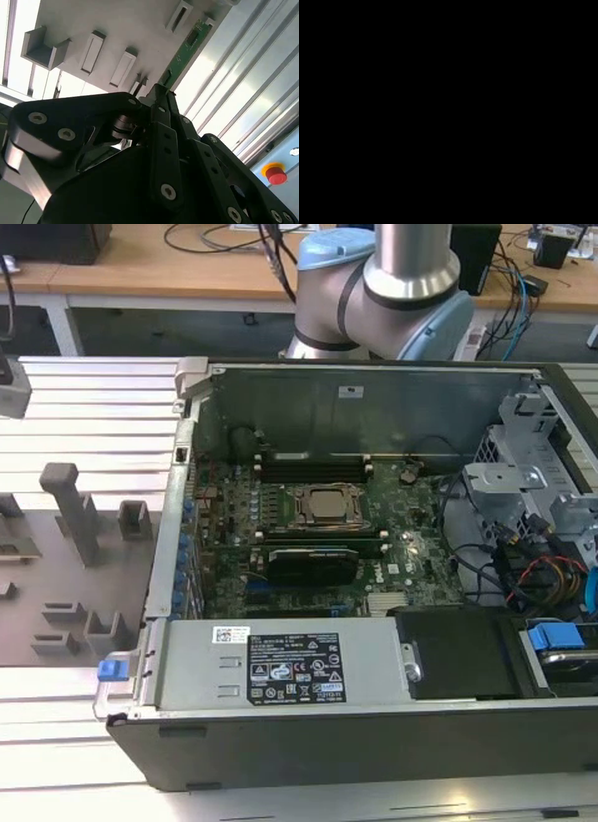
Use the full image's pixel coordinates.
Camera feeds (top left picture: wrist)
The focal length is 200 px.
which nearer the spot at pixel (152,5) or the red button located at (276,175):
The spot at pixel (152,5).
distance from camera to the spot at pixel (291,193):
14.6 inches.
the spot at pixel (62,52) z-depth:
9.8 inches.
